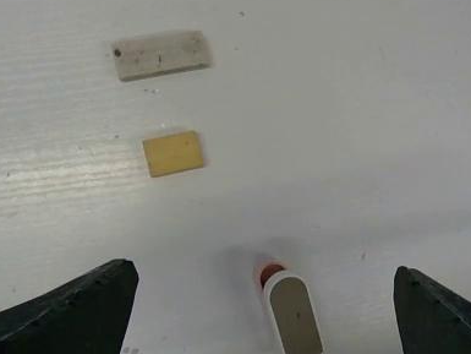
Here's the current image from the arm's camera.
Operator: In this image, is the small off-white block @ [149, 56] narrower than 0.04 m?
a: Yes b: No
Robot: a
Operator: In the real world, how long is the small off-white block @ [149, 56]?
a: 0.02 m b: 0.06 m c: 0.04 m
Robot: b
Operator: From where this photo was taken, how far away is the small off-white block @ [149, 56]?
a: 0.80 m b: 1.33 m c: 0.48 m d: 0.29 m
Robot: d
